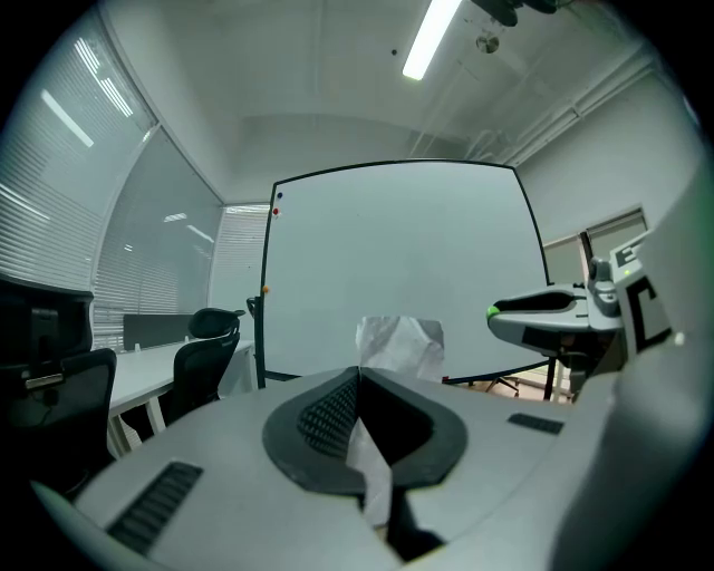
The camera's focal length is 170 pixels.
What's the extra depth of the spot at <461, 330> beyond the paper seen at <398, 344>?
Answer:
~365 mm
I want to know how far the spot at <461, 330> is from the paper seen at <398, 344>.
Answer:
~491 mm
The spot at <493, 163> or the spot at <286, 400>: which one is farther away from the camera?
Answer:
the spot at <493, 163>
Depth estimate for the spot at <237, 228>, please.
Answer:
~1723 mm
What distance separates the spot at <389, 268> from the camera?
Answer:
~571 mm
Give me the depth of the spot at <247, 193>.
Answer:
~1730 mm
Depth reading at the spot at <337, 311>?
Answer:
~583 mm
